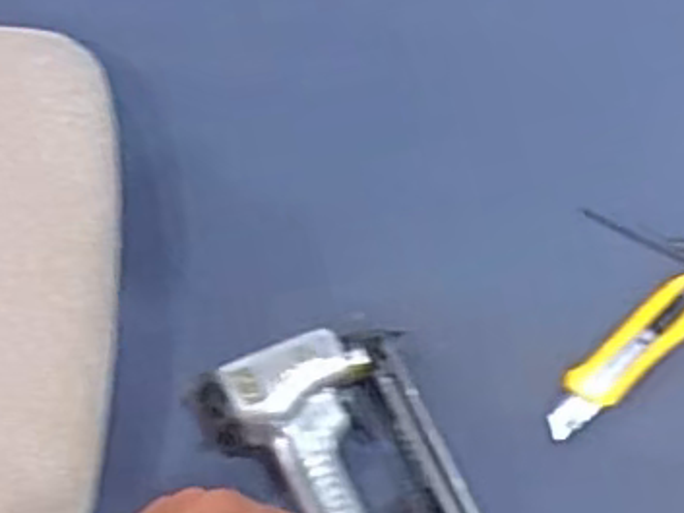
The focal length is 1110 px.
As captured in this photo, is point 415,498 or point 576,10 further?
point 576,10

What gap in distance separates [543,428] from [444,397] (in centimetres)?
6.9

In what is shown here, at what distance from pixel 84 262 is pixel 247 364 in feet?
0.411

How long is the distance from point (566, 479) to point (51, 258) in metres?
0.363

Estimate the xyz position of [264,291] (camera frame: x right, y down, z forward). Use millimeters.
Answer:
(-52, 24, 750)

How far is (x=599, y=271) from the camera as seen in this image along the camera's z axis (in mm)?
808

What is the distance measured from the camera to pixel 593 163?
88.7cm

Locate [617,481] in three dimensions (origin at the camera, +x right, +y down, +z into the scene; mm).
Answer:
(180, 147, 718)

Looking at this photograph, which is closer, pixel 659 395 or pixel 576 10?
pixel 659 395

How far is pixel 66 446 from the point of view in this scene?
0.665 meters

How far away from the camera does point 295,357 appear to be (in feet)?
2.367

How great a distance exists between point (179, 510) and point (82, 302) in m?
0.292

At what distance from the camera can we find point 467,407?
29.20 inches

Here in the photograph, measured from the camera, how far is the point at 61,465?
2.174 ft

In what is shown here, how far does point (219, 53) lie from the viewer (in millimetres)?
957

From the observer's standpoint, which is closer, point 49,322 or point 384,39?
point 49,322

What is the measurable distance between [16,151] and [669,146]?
0.501m

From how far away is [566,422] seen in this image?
2.399ft

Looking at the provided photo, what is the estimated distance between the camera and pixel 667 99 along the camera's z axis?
2.989 feet

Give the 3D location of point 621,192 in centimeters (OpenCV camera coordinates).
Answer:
(22.0, -5.0, 87.8)

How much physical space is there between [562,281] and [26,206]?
1.243ft
